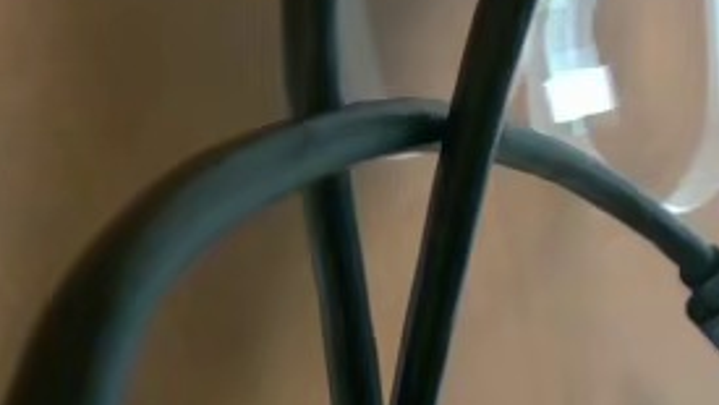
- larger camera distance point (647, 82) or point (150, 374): point (647, 82)
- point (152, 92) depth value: 218 millimetres
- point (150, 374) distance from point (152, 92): 75 millimetres
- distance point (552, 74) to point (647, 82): 57 millimetres
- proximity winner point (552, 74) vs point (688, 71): point (552, 74)
